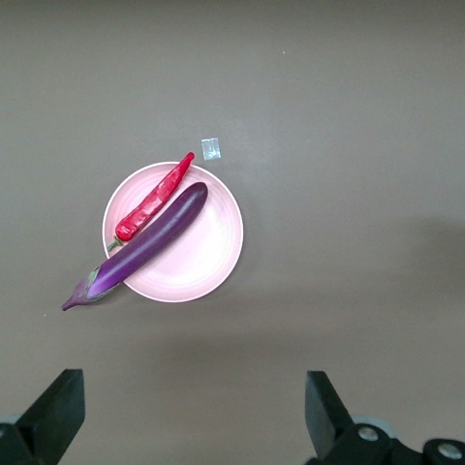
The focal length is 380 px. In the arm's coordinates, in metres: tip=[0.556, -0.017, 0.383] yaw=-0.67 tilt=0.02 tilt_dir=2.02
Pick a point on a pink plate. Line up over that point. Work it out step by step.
Pink plate: pixel (202, 257)
Where the gripper would land: (217, 258)
Gap right in the picture ≈ -0.021 m
Gap up in the picture ≈ 0.002 m
Picture right, in the arm's axes = (cos(yaw), sin(yaw)) = (cos(-0.67), sin(-0.67)) = (0.784, -0.621)
Picture up, in the arm's axes = (-sin(yaw), cos(yaw)) = (0.621, 0.784)
Move = gap right × picture right + gap up × picture up = -0.021 × (0.784, -0.621) + 0.002 × (0.621, 0.784) = (-0.015, 0.015) m
New position = tip + move = (0.556, -0.017) + (-0.015, 0.015) = (0.541, -0.002) m
Distance to move = √((-0.015)² + 0.015²) = 0.021 m
Lined up to begin with (within 0.02 m)? 0.021 ≥ 0.02, so no
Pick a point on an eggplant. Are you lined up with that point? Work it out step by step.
Eggplant: pixel (149, 242)
Where the gripper would land: (217, 258)
Gap right in the picture ≈ -0.088 m
Gap up in the picture ≈ 0.029 m
Picture right, in the arm's axes = (cos(yaw), sin(yaw)) = (cos(-0.67), sin(-0.67)) = (0.784, -0.621)
Picture up, in the arm's axes = (-sin(yaw), cos(yaw)) = (0.621, 0.784)
Move = gap right × picture right + gap up × picture up = -0.088 × (0.784, -0.621) + 0.029 × (0.621, 0.784) = (-0.051, 0.077) m
New position = tip + move = (0.556, -0.017) + (-0.051, 0.077) = (0.505, 0.060) m
Distance to move = √((-0.051)² + 0.077²) = 0.092 m
Lined up (within 0.02 m)? 0.092 ≥ 0.02, so no
